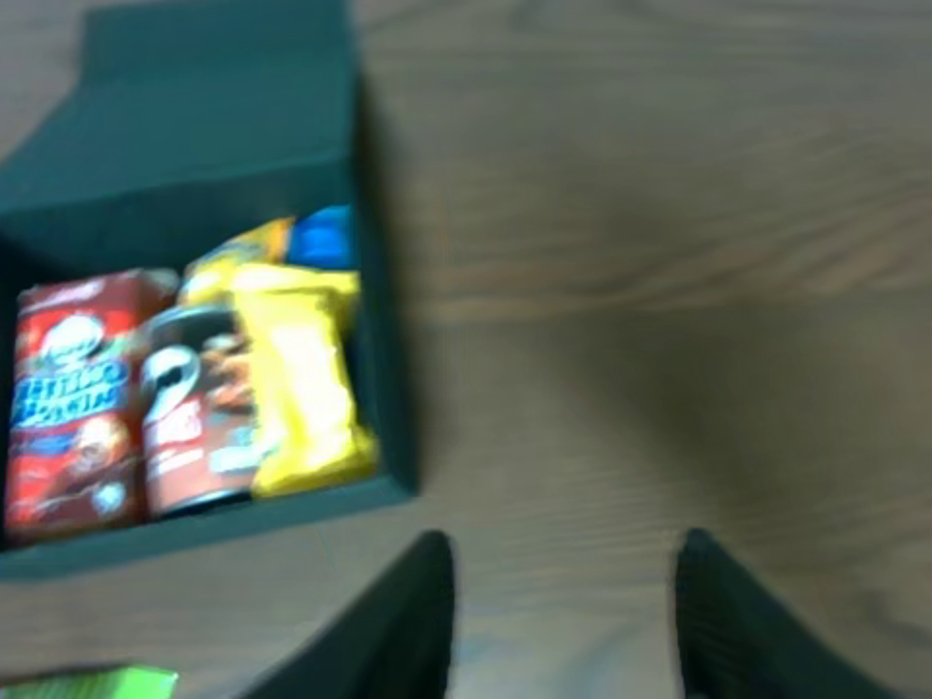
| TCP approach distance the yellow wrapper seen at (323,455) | 6.9 in. |
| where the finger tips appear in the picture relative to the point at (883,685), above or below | Above. |
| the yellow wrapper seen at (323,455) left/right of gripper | Left. |
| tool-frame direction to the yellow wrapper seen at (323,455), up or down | Down. |
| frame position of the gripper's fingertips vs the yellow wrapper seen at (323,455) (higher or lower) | Lower. |
